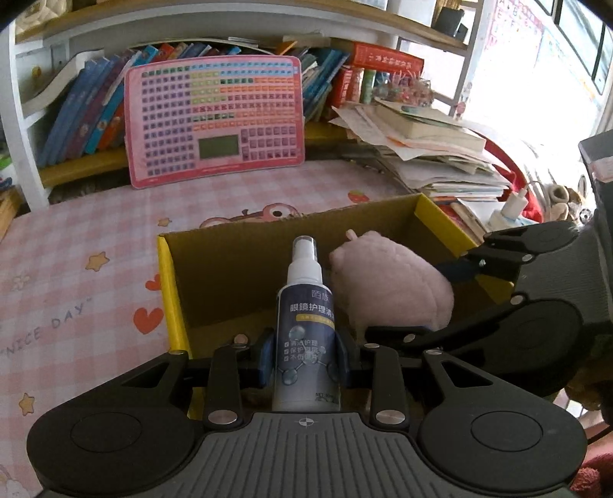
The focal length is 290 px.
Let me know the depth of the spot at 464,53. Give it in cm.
~47 cm
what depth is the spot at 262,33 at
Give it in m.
~0.49 m
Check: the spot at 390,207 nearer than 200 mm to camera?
nope
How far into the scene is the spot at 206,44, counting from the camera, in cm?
~38 cm
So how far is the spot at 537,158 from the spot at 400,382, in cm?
~165 cm
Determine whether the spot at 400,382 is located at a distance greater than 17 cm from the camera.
nope
